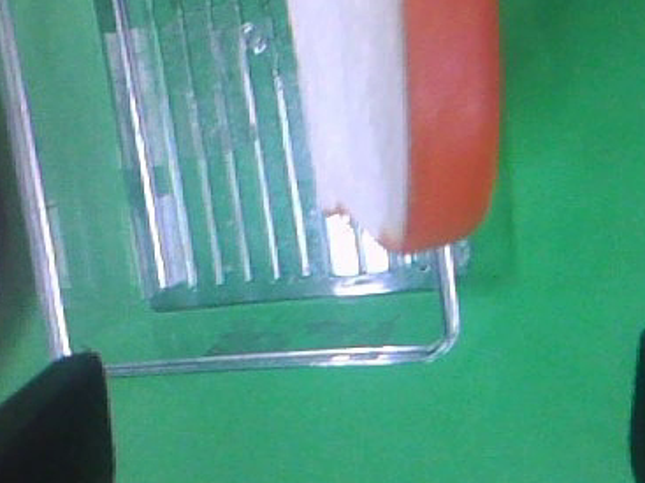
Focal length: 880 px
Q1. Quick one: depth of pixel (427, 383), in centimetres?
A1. Approximately 30.9 cm.

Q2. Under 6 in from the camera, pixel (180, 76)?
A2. Nope.

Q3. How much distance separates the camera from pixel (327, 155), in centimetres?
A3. Approximately 26.4 cm.

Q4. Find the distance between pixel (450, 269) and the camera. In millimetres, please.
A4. Approximately 257 mm.

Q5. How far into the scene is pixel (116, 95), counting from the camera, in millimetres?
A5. Approximately 318 mm.

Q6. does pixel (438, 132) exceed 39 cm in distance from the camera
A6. Nope.

